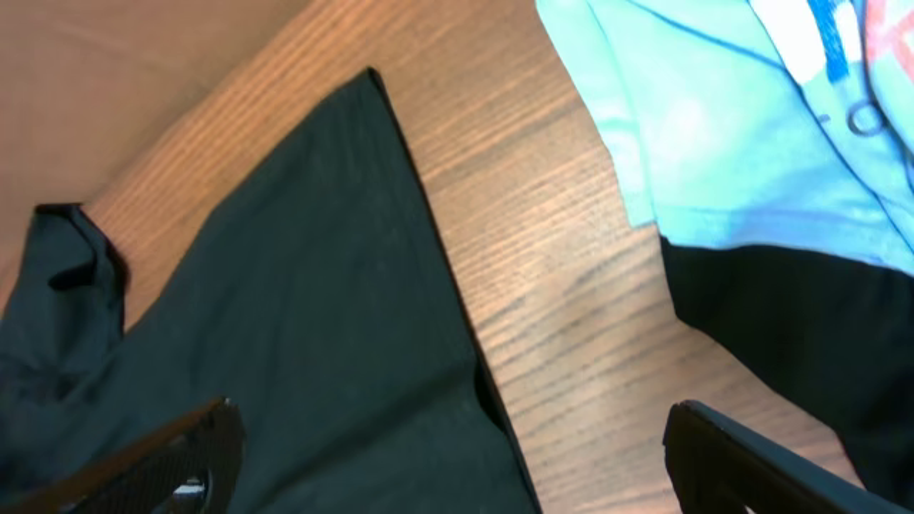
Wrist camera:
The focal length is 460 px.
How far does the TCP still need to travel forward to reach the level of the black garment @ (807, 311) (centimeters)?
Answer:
10.1
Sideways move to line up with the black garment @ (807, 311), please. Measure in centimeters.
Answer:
right: 15.5
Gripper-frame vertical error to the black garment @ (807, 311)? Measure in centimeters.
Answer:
down: 3.5
